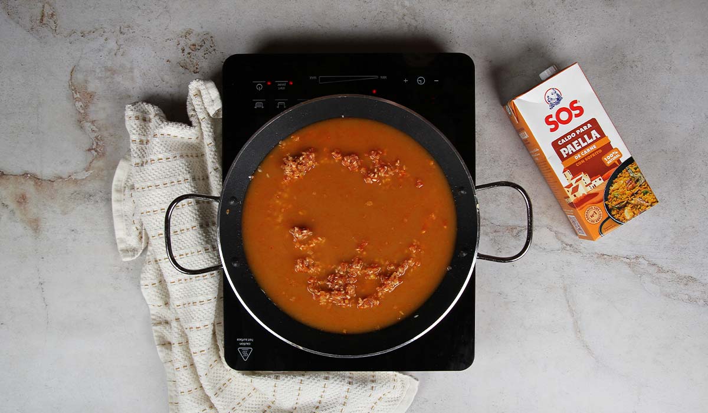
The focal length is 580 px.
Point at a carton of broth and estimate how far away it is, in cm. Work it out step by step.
Location: (580, 152)
Opposite edges: (540, 74), (620, 223)
Size in the image = sqrt((620 - 540)^2 + (223 - 74)^2) = 169 px
Physical size: about 19.6 cm
Distance = focal length * physical size / size in the image = 580 * 19.6 / 169 = 67.3 cm
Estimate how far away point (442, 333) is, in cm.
69.8
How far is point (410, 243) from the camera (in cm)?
63.8
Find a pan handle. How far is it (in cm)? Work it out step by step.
Location: (527, 222)
Opposite edges: (511, 182), (513, 261)
Size in the image = sqrt((513 - 511)^2 + (261 - 182)^2) = 79 px
Physical size: about 8.8 cm
Distance = focal length * physical size / size in the image = 580 * 8.8 / 79 = 64.6 cm
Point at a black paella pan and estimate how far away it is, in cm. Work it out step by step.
Location: (250, 282)
Opposite edges: (165, 236), (530, 217)
Size in the image = sqrt((530 - 165)^2 + (236 - 217)^2) = 365 px
Physical size: about 40.6 cm
Distance = focal length * physical size / size in the image = 580 * 40.6 / 365 = 64.5 cm
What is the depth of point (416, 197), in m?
0.639
